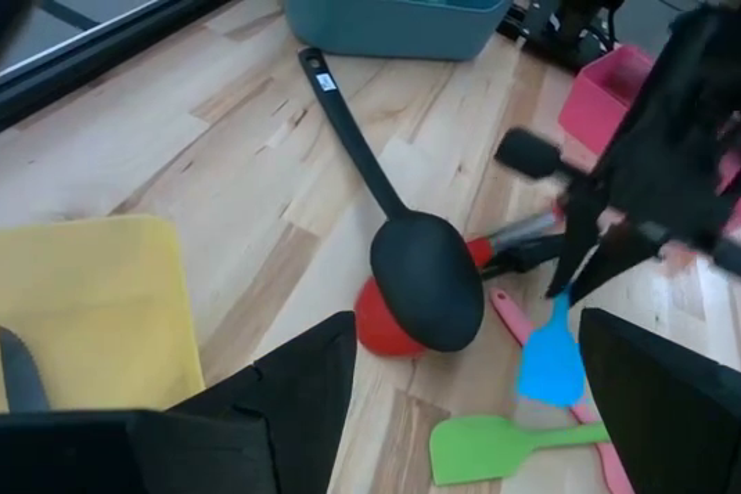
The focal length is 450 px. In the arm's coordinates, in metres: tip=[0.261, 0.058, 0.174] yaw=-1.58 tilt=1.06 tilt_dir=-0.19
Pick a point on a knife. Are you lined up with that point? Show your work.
Knife: at (17, 367)
Where the gripper would land if lowered straight down: (348, 492)
Gap right in the picture ≈ -0.175 m
Gap up in the picture ≈ 0.043 m
Picture right, in the arm's axes = (cos(yaw), sin(yaw)) = (cos(-1.58), sin(-1.58)) = (-0.009, -1.000)
Picture up, in the arm's axes = (-sin(yaw), cos(yaw)) = (1.000, -0.009)
Move = gap right × picture right + gap up × picture up = -0.175 × (-0.009, -1.000) + 0.043 × (1.000, -0.009) = (0.045, 0.175) m
Goal = tip + move = (0.261, 0.058) + (0.045, 0.175) = (0.306, 0.233) m
Distance to move = √(0.045² + 0.175²) = 0.181 m
Lined up (within 0.02 m)? 0.181 ≥ 0.02, so no
